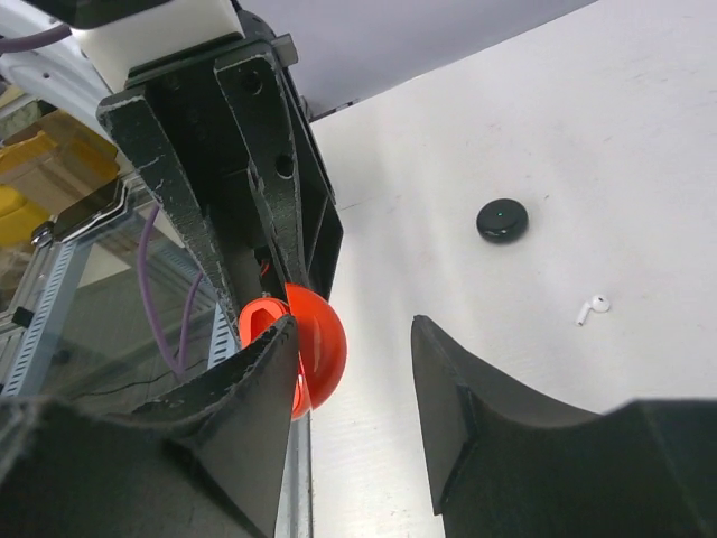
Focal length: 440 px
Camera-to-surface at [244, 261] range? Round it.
Approximately 0.20 m.
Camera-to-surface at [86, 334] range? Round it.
Approximately 0.65 m.
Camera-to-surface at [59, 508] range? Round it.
Approximately 0.04 m.
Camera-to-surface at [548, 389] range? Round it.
Approximately 0.34 m.
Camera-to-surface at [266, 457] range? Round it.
Approximately 0.10 m.
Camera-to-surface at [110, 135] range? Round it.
Approximately 0.16 m.
